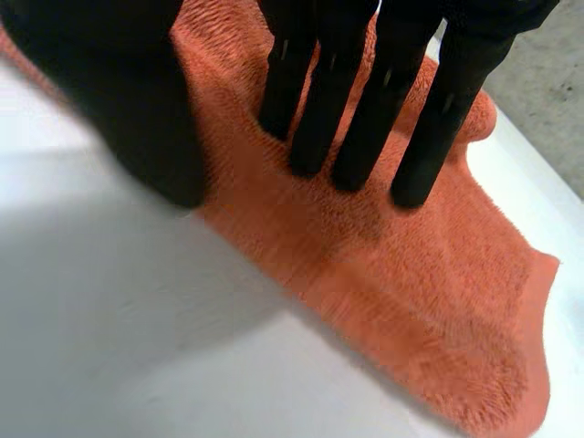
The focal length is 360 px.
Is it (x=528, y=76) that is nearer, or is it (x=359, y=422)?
(x=359, y=422)

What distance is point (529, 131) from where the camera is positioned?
0.498 meters

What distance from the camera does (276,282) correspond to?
5.18 inches

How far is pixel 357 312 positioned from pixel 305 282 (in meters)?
0.024

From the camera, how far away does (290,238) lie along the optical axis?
138 millimetres

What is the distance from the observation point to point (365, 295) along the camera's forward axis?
142 millimetres

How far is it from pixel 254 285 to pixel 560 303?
0.255m

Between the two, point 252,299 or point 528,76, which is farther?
point 528,76

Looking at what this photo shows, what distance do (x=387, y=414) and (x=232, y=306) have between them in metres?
0.069

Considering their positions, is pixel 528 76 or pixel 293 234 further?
pixel 528 76

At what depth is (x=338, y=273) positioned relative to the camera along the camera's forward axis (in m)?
0.141

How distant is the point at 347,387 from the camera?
127mm

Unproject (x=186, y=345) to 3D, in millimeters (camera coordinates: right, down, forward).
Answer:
(-31, 40, 110)

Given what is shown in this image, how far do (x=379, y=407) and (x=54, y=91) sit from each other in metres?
0.161

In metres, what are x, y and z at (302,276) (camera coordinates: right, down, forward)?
(0.005, 0.022, 0.135)

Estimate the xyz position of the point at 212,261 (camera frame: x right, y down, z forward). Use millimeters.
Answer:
(-27, 16, 125)

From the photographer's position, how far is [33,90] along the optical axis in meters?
0.122

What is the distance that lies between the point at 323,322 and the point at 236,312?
33mm

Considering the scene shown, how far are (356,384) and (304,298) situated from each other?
36 millimetres

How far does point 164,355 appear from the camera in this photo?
107 millimetres

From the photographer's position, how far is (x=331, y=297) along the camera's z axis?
137 millimetres
